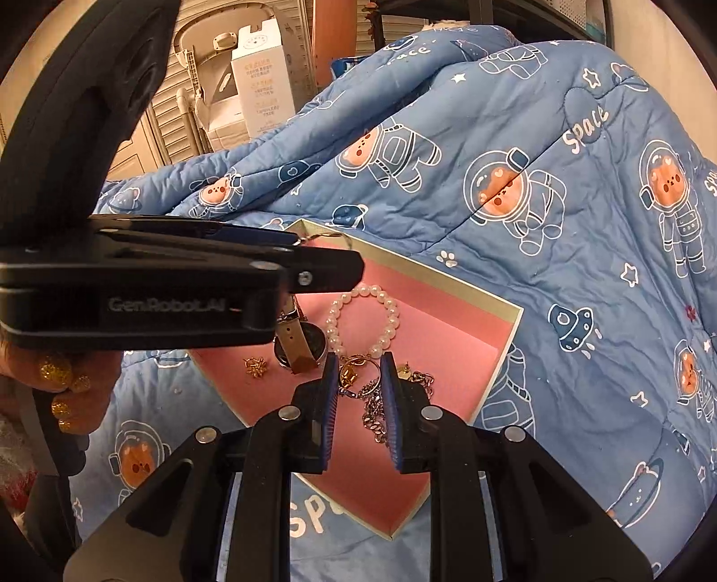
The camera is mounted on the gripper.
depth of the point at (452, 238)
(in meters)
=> 0.257 metres
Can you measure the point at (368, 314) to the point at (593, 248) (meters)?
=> 0.226 metres
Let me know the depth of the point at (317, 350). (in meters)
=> 0.196 metres
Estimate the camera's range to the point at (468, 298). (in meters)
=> 0.177 metres
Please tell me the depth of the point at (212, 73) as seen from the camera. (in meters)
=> 0.860 metres
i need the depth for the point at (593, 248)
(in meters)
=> 0.189 metres
